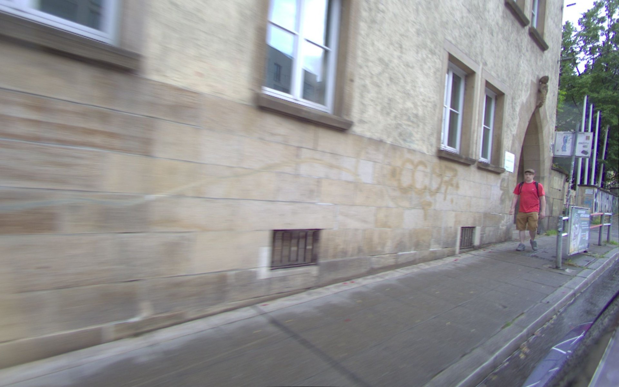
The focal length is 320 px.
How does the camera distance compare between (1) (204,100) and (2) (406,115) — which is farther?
(2) (406,115)

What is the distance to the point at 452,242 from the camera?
20.4ft

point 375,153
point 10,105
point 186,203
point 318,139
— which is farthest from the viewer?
point 375,153

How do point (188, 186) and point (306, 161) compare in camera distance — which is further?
point (306, 161)

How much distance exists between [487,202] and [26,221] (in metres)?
7.85

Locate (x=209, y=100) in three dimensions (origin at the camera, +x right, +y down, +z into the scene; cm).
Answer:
(-89, -80, 297)

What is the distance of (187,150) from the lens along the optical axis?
2884 millimetres

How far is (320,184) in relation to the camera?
154 inches

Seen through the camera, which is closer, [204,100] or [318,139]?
[204,100]

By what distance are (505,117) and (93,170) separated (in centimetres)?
849

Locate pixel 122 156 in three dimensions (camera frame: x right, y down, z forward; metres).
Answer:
(-1.45, -0.25, 2.54)

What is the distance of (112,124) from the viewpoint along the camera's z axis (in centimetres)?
248

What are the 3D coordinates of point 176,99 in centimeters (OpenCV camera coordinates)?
(-112, -76, 279)

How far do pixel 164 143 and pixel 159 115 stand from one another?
23cm

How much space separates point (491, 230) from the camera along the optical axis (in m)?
7.46

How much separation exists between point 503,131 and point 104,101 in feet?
27.1

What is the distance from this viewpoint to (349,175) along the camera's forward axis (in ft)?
14.0

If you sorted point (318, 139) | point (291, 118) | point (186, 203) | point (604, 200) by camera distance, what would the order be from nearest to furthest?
point (186, 203) < point (291, 118) < point (318, 139) < point (604, 200)

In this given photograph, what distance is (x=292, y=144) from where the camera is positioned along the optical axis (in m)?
3.63

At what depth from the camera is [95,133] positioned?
2.41 m

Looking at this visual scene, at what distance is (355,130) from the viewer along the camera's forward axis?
4290 millimetres

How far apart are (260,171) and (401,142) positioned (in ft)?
8.48

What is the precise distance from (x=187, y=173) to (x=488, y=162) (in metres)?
7.35
